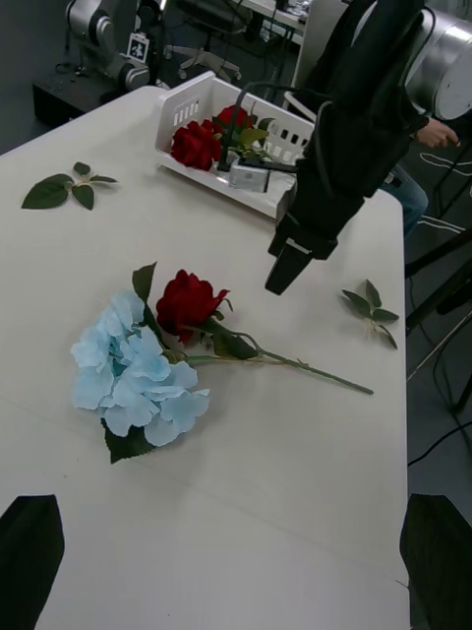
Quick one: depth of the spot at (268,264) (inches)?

25.6 inches from the camera.

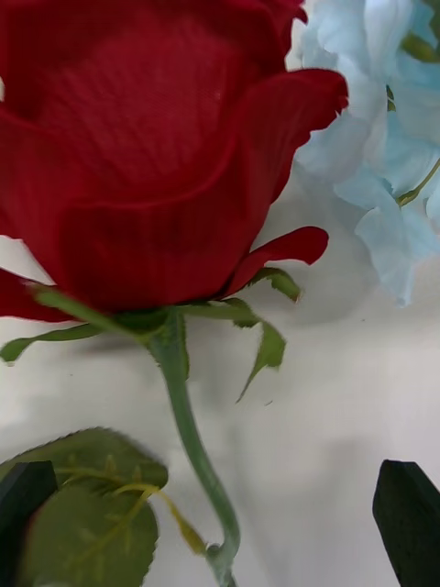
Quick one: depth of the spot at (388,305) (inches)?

5.7 inches from the camera.

